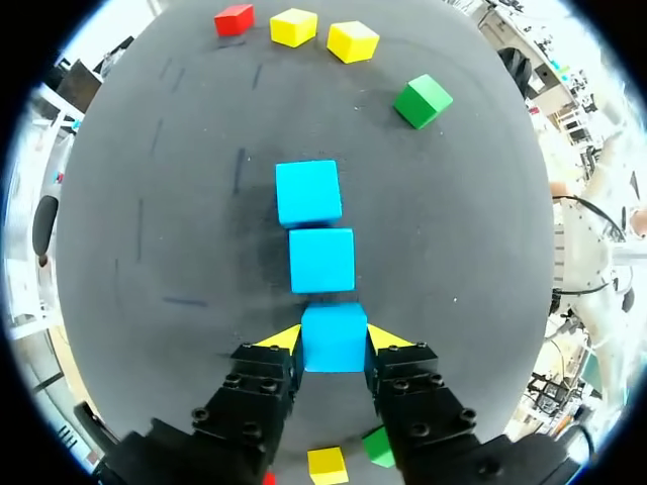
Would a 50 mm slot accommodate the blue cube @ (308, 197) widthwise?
yes
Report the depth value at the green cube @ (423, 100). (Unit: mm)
112 mm
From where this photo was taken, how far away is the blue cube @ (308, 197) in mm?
98 mm
